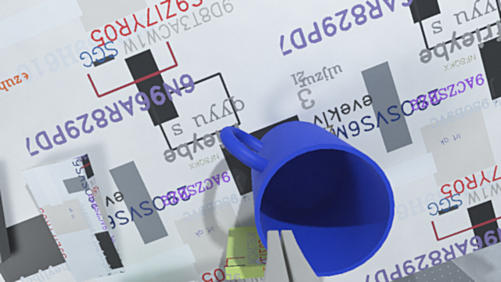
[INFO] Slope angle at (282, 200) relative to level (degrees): 0 degrees
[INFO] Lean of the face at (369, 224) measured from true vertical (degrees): 0 degrees
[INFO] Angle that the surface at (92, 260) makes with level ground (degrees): 9 degrees
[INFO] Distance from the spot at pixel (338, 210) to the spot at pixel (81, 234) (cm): 23.8 cm
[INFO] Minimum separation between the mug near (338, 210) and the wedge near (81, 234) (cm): 13.4 cm
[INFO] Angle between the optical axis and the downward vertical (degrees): 10 degrees
